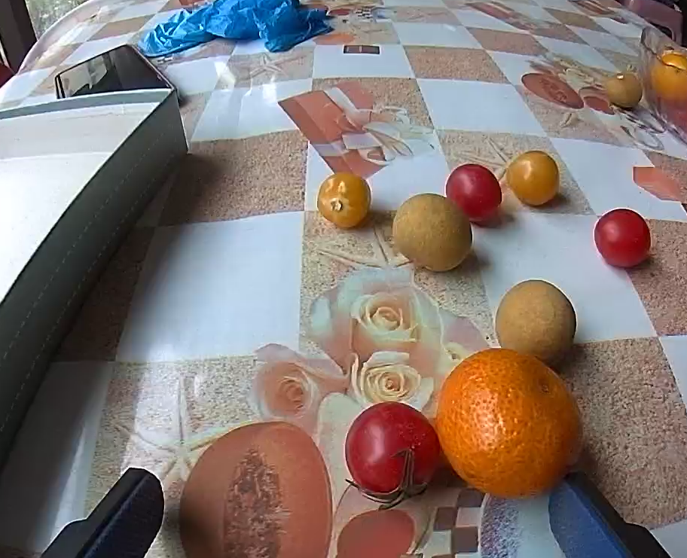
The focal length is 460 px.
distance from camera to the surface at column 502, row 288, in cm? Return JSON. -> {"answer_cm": 15.5}
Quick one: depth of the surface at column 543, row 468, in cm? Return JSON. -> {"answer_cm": 9.0}
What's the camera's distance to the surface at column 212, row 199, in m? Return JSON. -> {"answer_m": 0.194}
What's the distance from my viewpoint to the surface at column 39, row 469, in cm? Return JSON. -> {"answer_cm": 11.3}
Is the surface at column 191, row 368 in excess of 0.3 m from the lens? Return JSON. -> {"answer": false}
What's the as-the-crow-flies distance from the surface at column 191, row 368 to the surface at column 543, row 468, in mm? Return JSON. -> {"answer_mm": 104}
